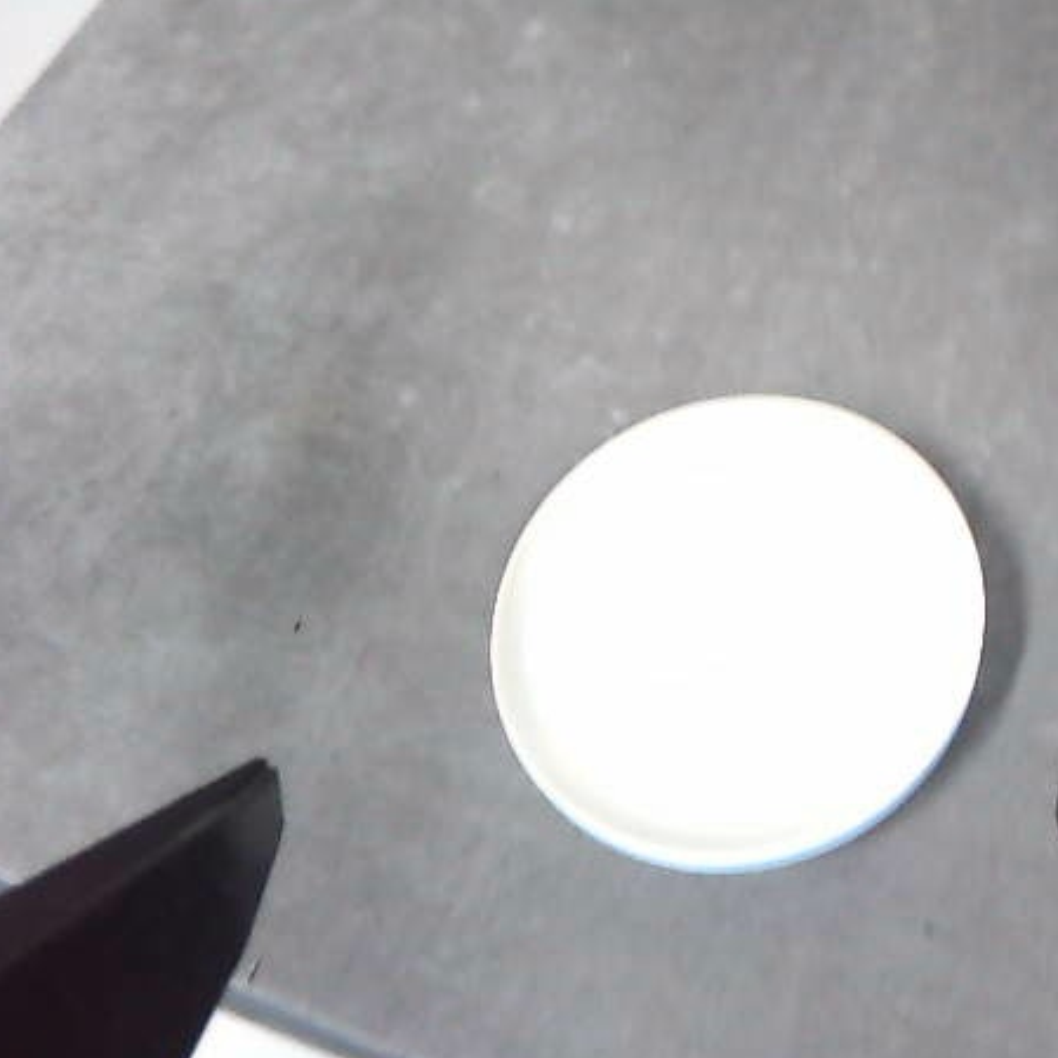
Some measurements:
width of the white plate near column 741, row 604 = 20 cm.
